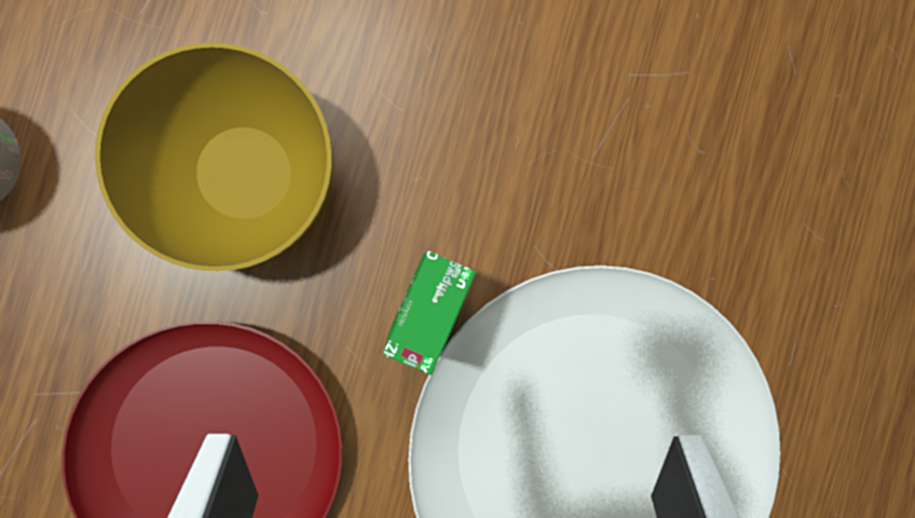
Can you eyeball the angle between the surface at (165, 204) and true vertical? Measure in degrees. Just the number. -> 36
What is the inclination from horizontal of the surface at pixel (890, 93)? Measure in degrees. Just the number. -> 0
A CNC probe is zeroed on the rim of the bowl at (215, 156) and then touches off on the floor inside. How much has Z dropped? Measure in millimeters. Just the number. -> 55
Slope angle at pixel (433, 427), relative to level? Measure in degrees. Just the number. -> 27
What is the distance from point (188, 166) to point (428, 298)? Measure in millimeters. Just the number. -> 182
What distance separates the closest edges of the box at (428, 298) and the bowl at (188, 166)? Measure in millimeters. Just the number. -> 61
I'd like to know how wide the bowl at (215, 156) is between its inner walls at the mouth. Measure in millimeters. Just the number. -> 114
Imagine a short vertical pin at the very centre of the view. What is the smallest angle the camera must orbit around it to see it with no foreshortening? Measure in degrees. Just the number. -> 85
